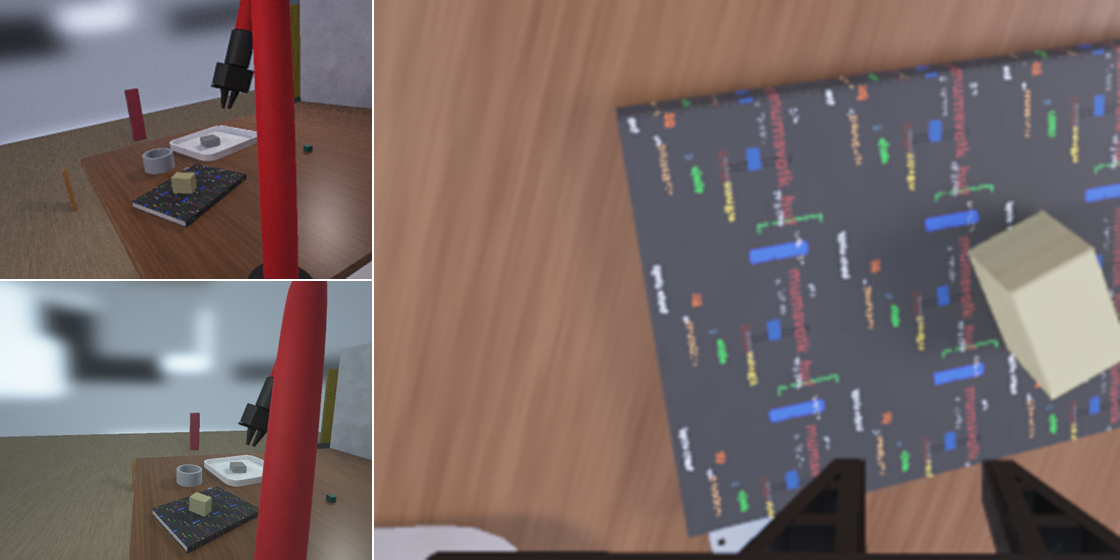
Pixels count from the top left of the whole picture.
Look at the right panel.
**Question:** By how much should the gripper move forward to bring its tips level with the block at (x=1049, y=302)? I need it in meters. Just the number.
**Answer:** 0.167

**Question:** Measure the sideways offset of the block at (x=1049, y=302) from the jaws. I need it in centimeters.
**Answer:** right by 5.5

